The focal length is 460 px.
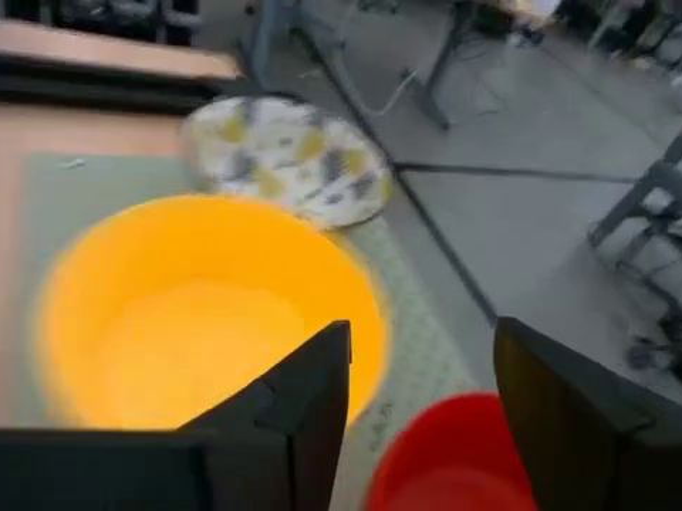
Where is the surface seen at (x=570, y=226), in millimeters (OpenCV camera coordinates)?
(1269, -161, 2448)

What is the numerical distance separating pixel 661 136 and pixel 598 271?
9.357 feet

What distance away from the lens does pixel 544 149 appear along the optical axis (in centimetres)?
310.3

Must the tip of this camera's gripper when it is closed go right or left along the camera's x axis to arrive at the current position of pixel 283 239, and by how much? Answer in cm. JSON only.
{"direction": "left", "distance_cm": 4.4}

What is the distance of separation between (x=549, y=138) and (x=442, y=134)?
1.068 m

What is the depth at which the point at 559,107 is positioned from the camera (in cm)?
384.4

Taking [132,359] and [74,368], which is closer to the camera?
[74,368]

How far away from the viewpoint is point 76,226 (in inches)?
9.78

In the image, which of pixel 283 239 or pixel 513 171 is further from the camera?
pixel 513 171

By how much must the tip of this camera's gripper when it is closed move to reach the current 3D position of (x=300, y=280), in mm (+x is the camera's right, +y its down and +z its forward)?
(-37, -8, 108)

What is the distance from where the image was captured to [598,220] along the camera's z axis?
2593 millimetres

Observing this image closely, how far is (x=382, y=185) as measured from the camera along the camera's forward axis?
0.275 metres

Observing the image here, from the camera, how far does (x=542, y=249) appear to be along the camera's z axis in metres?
2.209

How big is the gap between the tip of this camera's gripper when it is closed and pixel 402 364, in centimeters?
14.9

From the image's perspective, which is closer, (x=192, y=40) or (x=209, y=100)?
(x=209, y=100)

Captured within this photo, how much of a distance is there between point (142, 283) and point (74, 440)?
0.175m

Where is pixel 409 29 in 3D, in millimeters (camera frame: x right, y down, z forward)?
(610, -1988, 3996)

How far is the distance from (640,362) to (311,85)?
216.7cm

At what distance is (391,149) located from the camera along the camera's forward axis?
7.919ft

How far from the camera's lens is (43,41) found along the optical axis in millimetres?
586

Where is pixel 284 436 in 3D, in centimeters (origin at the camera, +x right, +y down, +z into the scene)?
(-0.7, 2.3, 5.8)

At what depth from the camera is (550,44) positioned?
5240 mm

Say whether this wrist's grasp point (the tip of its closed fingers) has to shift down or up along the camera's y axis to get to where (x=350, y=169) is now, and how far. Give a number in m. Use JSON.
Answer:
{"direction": "up", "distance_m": 0.075}

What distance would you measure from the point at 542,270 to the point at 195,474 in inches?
88.40

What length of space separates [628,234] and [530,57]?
2.900m

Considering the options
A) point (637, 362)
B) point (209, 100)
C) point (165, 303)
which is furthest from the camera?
point (637, 362)

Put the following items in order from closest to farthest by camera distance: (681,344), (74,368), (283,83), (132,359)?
1. (74,368)
2. (132,359)
3. (681,344)
4. (283,83)
